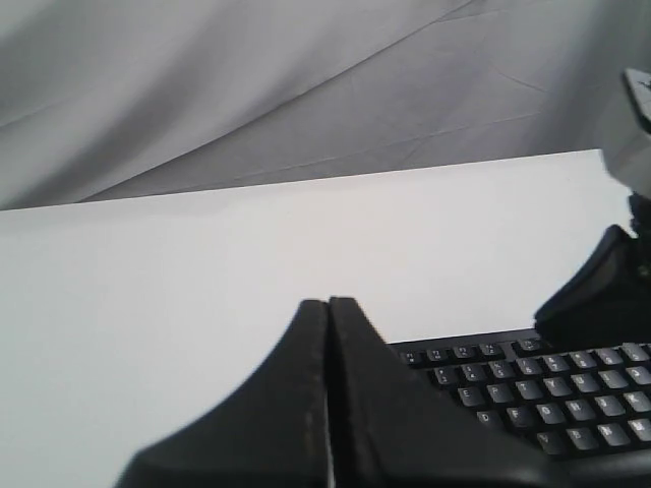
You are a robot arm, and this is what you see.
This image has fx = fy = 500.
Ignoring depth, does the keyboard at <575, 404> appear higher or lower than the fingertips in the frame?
Lower
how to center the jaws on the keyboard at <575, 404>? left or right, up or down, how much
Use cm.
Right: 15.8 centimetres; down: 14.9 centimetres
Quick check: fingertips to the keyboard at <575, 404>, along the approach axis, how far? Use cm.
~15.9 centimetres
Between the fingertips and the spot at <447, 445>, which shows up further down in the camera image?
The spot at <447, 445>
